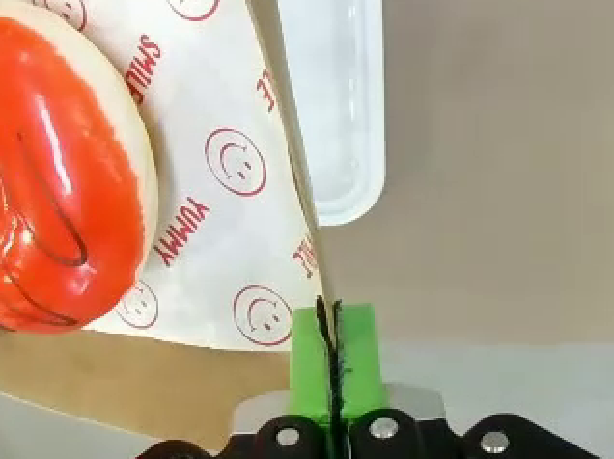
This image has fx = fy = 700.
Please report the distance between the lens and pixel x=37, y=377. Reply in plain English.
In camera coordinates, pixel x=37, y=377 has a depth of 22.1 centimeters.
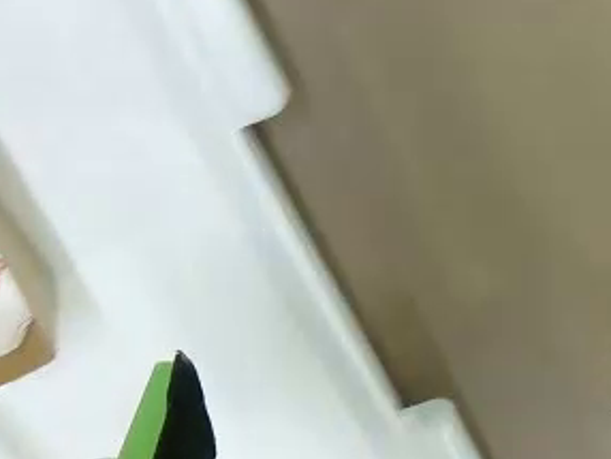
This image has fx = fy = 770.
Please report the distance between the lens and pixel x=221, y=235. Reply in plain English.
In camera coordinates, pixel x=221, y=235 has a depth of 22.1 centimeters.
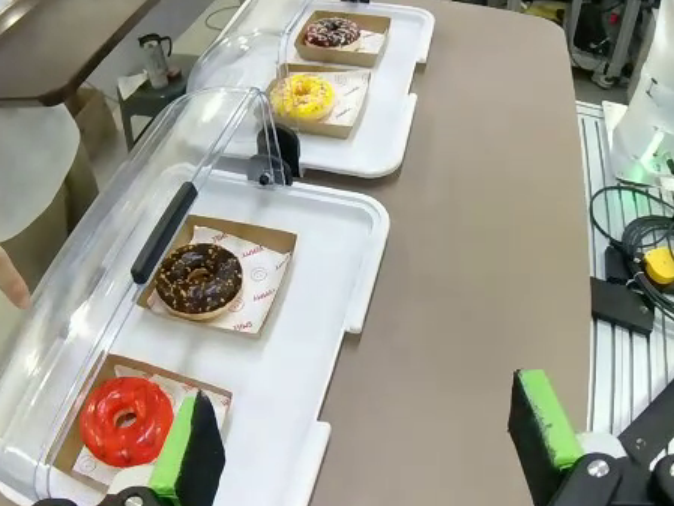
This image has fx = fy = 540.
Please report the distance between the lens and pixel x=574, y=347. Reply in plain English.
In camera coordinates, pixel x=574, y=347 has a depth of 54.1 centimeters.
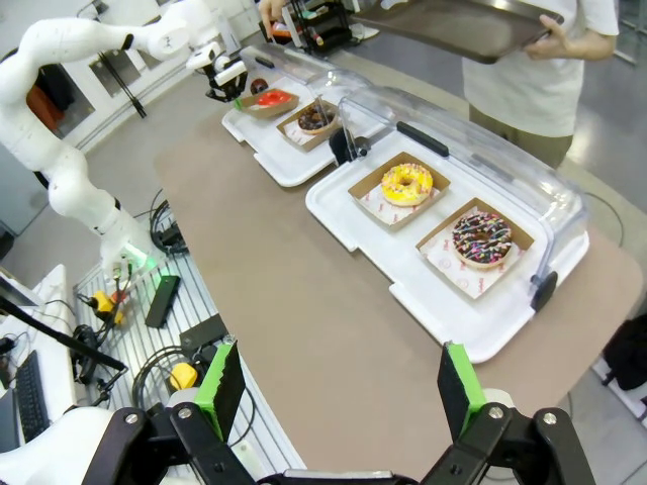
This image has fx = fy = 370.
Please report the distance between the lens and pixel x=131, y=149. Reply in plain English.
In camera coordinates, pixel x=131, y=149 has a depth of 309.9 centimeters.
